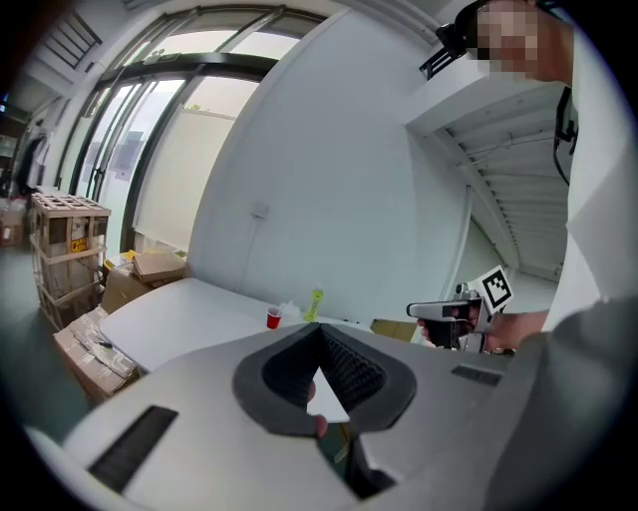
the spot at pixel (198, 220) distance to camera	74.6 centimeters
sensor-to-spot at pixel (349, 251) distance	100.9 centimeters
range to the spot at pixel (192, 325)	42.2 centimeters
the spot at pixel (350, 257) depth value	101.7 centimeters
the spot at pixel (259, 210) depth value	82.4 centimeters
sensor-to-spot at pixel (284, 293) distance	94.4 centimeters
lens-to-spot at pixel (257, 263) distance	88.1 centimeters
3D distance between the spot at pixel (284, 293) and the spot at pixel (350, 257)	50.1 centimeters
